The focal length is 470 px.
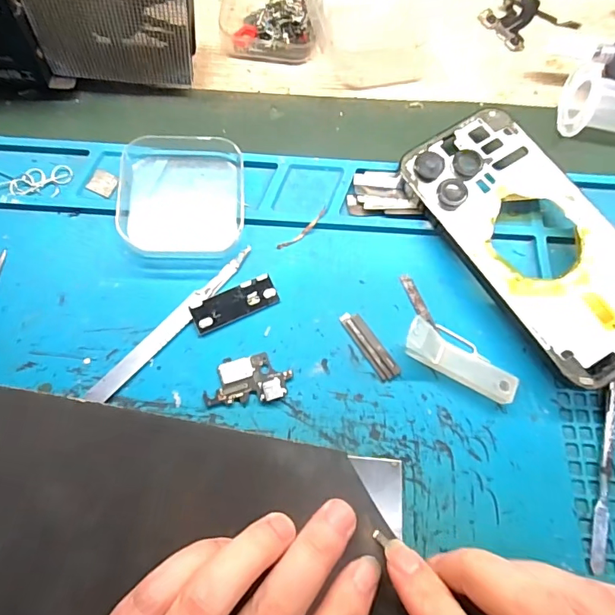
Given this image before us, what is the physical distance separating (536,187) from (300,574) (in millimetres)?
217

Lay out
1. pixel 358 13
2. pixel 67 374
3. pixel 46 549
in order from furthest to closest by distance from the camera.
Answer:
1. pixel 358 13
2. pixel 67 374
3. pixel 46 549

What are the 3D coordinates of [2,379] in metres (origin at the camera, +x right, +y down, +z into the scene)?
(-0.143, 0.034, 0.205)

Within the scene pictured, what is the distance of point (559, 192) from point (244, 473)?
8.34 inches

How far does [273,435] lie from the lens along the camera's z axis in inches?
8.56

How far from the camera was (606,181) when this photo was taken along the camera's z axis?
11.27 inches

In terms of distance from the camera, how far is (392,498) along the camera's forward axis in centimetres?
21.9

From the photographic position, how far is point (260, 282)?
23.4 cm

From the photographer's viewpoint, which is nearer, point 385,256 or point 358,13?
point 385,256

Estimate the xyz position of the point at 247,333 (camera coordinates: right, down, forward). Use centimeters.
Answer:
(-3.1, 1.3, 22.9)

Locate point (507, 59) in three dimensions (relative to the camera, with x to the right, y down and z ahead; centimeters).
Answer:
(12.6, -15.9, 31.0)

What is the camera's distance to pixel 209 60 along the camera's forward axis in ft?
0.909

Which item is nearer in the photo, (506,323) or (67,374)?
(67,374)

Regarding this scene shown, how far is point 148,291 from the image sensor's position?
0.227 m

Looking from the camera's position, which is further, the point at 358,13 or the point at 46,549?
the point at 358,13

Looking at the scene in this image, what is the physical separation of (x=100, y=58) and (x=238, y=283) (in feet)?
0.483

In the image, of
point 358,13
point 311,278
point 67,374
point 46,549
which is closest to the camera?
point 46,549

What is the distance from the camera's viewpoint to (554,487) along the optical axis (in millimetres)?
233

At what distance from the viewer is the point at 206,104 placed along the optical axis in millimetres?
269

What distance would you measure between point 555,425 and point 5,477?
243 mm

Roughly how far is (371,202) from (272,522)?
16.6 centimetres

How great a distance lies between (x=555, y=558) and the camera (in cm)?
22.2

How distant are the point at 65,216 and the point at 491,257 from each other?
22.0 cm
